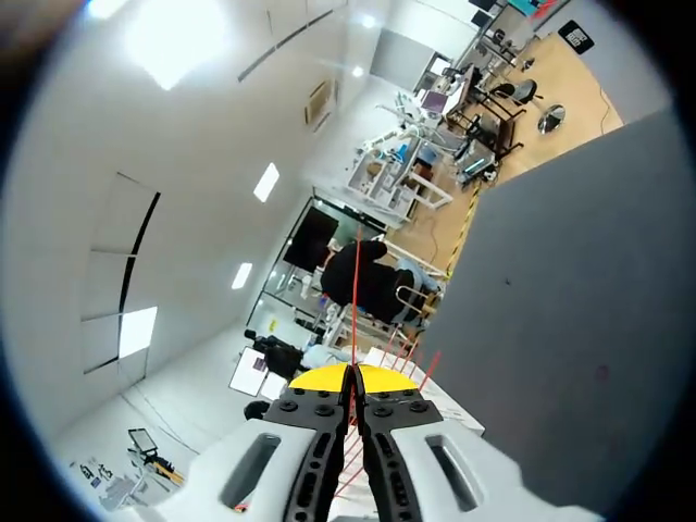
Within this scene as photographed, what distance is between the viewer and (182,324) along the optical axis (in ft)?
8.96

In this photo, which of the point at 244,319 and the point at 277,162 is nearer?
the point at 277,162

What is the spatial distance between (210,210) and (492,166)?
3.26m

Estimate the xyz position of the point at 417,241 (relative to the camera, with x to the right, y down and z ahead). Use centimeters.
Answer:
(99.7, -37.6, 350.9)

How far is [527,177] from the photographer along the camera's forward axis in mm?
353

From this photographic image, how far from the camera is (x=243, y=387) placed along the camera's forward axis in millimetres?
2169

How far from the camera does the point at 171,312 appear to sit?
232.0cm

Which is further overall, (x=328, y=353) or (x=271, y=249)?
(x=271, y=249)

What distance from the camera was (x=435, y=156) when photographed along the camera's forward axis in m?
4.67

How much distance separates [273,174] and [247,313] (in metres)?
3.74

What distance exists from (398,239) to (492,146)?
2.94 m

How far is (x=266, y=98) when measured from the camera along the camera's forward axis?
203.3cm

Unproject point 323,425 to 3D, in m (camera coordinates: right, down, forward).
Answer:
(-0.009, 0.046, 0.054)

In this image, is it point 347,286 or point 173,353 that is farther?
point 173,353

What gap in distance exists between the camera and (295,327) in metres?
5.69

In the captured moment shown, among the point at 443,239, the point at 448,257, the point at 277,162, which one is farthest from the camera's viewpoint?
the point at 277,162

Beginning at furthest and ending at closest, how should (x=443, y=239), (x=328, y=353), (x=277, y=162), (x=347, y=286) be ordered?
(x=277, y=162) → (x=443, y=239) → (x=347, y=286) → (x=328, y=353)

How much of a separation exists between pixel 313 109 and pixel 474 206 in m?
3.13

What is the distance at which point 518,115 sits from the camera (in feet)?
5.49

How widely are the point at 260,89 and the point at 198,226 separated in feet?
5.75

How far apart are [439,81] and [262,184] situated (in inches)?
182.08

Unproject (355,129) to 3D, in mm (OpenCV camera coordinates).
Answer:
(31, -3088, 4567)

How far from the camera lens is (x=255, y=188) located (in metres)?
3.22
